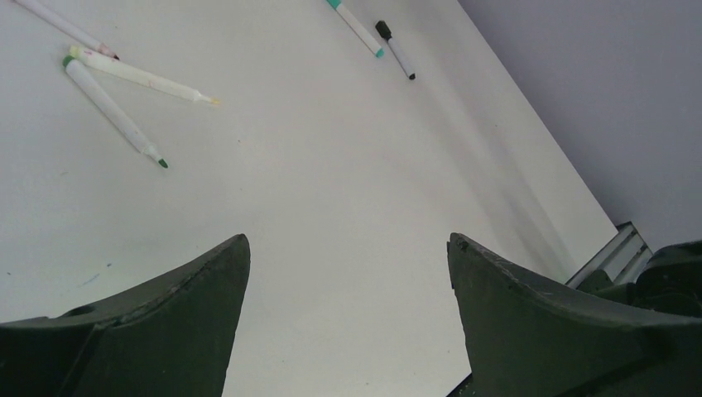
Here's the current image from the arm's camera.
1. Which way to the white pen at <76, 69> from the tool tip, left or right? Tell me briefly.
It's left for the white pen at <76, 69>.
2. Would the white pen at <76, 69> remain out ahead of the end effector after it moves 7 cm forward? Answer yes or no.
yes
